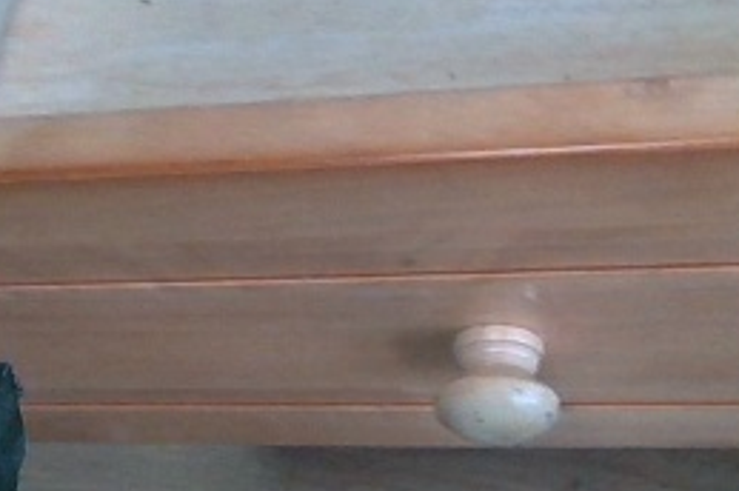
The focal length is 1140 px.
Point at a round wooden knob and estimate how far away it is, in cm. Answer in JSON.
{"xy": [495, 409], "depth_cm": 21.7}
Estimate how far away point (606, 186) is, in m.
0.181
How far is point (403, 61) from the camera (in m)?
0.329
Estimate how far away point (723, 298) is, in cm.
21.1
